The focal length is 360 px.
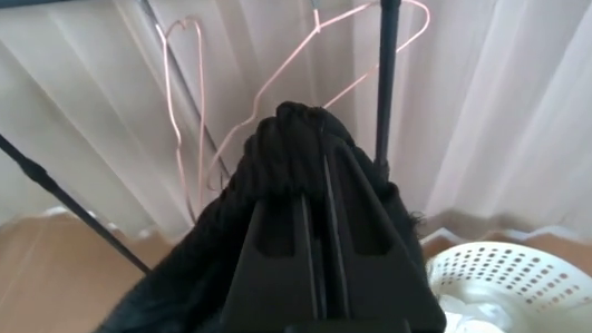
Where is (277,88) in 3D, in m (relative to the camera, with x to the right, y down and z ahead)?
(-0.043, -0.178, 0.821)

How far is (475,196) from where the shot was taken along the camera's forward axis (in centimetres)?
113.6

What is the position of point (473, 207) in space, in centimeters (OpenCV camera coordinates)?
(57.5, 13.4, 118.8)

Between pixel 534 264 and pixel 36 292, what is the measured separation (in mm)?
1863

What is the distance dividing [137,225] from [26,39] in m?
0.89

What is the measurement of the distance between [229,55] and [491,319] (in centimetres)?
110.9

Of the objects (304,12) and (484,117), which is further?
(484,117)

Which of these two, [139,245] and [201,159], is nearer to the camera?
[201,159]

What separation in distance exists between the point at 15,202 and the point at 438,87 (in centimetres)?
169.8

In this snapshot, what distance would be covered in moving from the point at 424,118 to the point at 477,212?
50.2 cm

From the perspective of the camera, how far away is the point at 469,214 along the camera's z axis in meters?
1.22

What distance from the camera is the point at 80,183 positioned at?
1241 millimetres

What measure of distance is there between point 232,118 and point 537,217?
1048mm

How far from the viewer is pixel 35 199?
1456mm

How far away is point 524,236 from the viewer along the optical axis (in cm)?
132.2

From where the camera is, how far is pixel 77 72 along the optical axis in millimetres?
820

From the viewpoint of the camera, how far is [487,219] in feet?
4.04

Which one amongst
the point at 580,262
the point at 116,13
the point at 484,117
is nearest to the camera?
the point at 116,13

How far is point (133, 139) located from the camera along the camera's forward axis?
100.3 cm

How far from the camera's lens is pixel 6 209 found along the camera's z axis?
155.4 cm

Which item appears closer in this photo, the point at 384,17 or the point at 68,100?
the point at 384,17

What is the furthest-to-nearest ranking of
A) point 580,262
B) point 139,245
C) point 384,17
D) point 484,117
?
1. point 139,245
2. point 580,262
3. point 484,117
4. point 384,17

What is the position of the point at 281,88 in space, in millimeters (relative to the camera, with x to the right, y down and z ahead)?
(-32, -178, 821)
